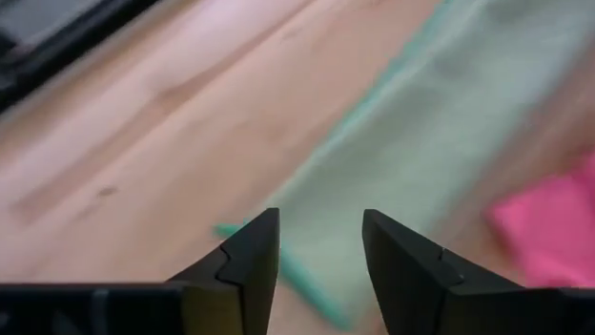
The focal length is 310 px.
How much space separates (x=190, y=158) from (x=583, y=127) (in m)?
0.319

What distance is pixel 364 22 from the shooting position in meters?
0.274

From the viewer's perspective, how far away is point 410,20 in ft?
0.899

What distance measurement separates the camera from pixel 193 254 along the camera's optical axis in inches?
9.04

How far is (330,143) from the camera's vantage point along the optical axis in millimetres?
248

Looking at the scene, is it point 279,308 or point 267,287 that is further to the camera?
point 279,308

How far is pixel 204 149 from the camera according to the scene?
249 millimetres

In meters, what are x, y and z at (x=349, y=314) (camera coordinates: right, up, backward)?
(0.037, -0.105, -0.218)

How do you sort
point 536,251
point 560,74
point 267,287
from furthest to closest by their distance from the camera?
point 560,74, point 536,251, point 267,287

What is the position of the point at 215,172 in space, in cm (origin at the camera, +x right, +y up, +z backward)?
(-6.4, -0.4, -24.4)

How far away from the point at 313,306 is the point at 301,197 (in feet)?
0.262

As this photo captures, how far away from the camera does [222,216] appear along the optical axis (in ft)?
0.774

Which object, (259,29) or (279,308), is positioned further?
(259,29)

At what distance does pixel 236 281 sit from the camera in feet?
0.191

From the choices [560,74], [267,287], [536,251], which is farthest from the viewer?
[560,74]

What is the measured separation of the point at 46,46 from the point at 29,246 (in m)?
0.162

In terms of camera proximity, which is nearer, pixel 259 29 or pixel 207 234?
pixel 207 234

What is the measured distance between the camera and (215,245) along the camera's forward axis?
23.1 cm

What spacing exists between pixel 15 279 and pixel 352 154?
0.886 ft

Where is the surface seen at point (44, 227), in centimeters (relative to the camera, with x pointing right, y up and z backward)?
(-19.6, -4.6, -23.6)

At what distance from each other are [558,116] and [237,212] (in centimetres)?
27.1

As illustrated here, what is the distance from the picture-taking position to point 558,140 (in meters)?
0.245

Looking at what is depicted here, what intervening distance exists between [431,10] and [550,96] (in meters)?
0.124
